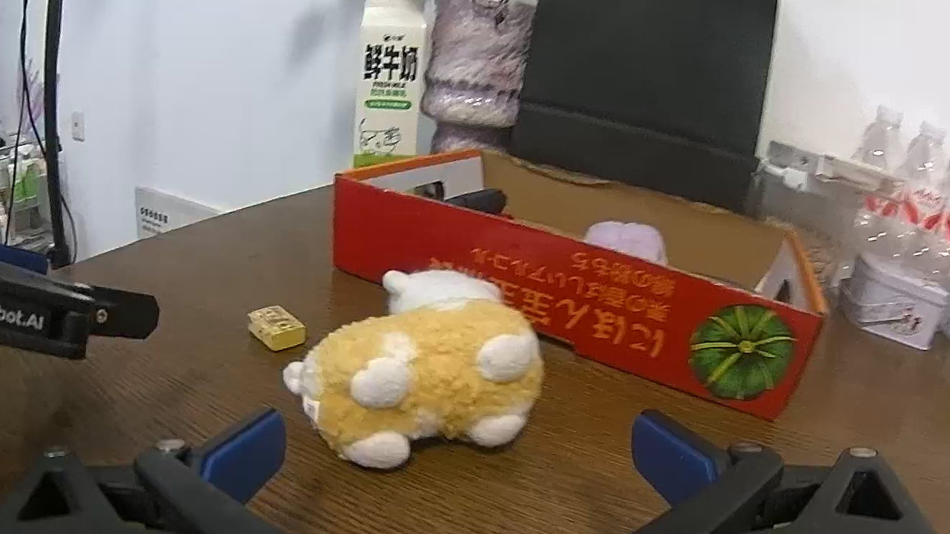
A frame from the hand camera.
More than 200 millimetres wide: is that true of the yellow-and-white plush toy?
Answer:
no
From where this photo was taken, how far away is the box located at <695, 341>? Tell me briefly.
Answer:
Close to 272 millimetres.
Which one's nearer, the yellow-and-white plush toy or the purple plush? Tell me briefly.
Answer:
The yellow-and-white plush toy, I think.
